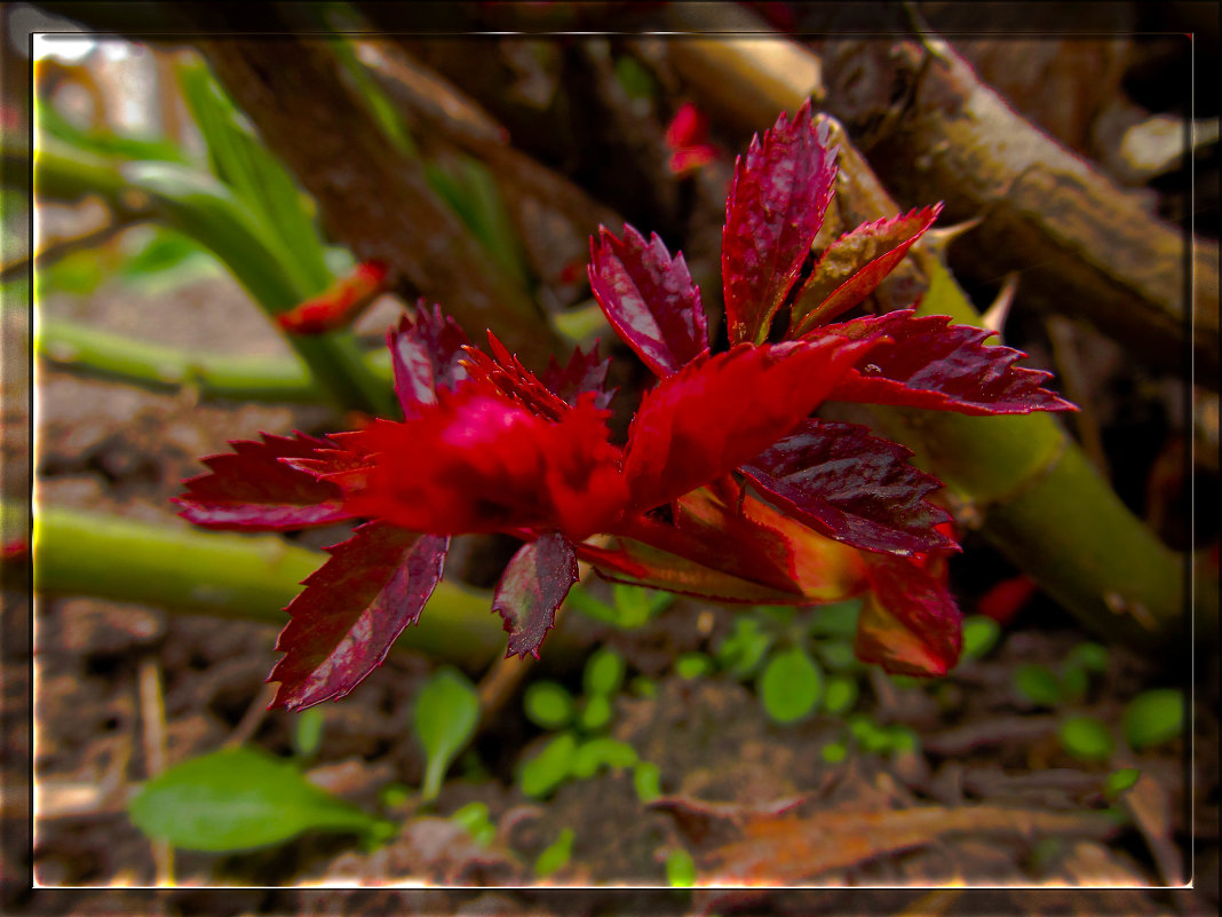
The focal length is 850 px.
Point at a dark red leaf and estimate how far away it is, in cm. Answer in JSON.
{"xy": [486, 467], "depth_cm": 7.0}
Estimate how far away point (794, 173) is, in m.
0.088
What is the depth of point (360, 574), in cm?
8.7
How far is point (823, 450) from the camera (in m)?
0.084
